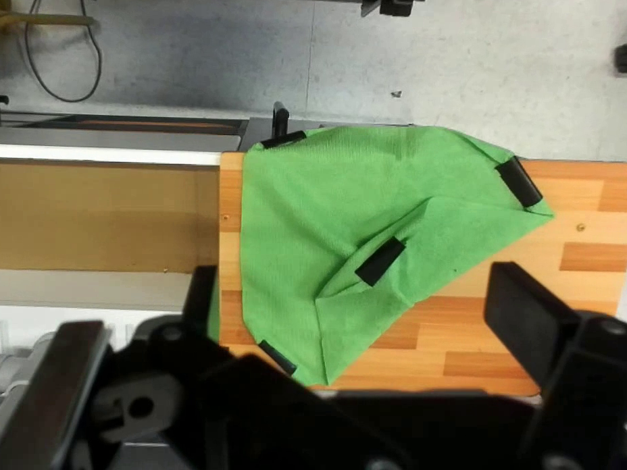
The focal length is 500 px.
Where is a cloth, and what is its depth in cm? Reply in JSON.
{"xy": [340, 214], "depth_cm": 47.8}
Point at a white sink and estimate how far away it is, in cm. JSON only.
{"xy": [62, 153], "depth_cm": 50.7}
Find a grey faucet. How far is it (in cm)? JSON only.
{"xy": [4, 371], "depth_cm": 52.6}
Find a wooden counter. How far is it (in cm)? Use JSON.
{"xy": [596, 214], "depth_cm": 48.0}
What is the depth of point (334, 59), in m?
1.02
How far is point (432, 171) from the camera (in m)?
0.46
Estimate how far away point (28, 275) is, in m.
0.60
